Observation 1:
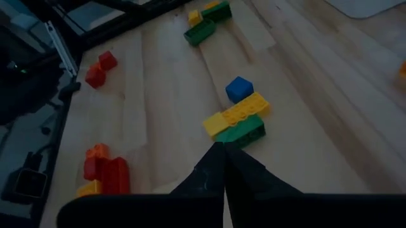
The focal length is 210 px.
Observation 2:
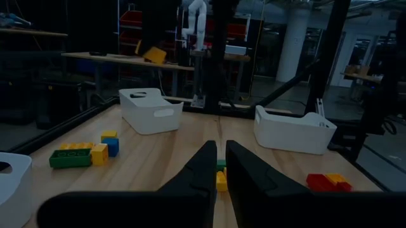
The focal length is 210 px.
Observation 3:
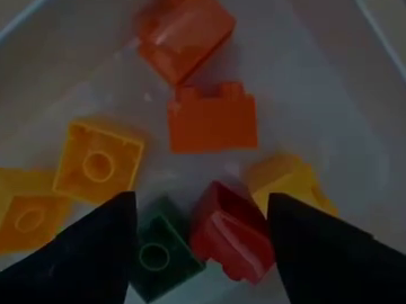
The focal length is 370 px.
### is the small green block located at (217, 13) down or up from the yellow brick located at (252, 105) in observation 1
up

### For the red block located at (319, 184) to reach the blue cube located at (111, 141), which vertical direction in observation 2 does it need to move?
up

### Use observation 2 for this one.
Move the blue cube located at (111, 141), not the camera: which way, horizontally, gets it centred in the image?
right

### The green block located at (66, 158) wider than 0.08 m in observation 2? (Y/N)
N

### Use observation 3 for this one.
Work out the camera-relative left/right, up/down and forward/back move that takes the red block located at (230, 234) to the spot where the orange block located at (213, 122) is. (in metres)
0.007 to the left; 0.043 up; 0.004 back

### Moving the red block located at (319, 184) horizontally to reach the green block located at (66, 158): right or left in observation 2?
left

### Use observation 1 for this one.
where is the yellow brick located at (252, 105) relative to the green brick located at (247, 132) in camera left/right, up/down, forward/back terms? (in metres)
0.014 to the right; 0.035 up; 0.032 forward

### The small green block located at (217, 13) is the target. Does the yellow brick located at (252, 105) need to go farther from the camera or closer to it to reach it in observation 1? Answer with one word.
farther

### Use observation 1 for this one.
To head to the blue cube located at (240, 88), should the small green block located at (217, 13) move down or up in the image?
down

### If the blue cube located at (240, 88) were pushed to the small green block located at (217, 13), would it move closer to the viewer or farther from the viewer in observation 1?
farther

